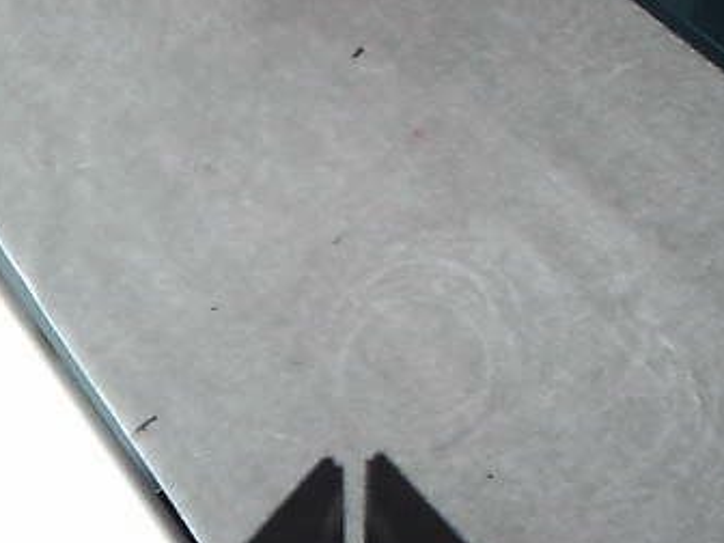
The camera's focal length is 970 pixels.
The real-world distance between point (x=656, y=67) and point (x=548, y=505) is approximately 0.156 metres.
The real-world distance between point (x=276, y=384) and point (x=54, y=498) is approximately 0.084 metres.
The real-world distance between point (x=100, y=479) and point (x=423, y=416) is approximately 0.111 metres.
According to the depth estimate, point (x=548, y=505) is 0.297 metres from the camera.
